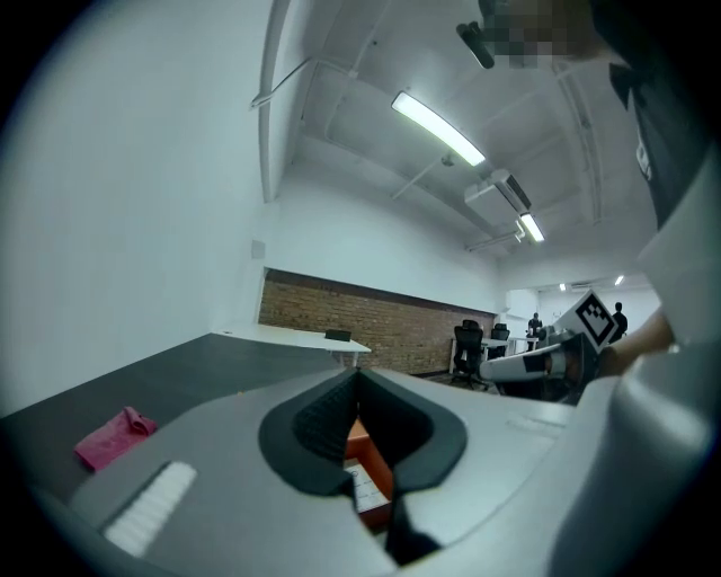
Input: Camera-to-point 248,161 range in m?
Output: I'd estimate 0.80 metres.
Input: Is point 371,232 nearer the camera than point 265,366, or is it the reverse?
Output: It looks like point 265,366 is nearer.
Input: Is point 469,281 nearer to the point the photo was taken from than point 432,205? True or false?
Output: false
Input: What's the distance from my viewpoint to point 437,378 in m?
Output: Somewhere near 2.45 metres.
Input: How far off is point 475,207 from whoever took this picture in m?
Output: It's 1.92 metres away.
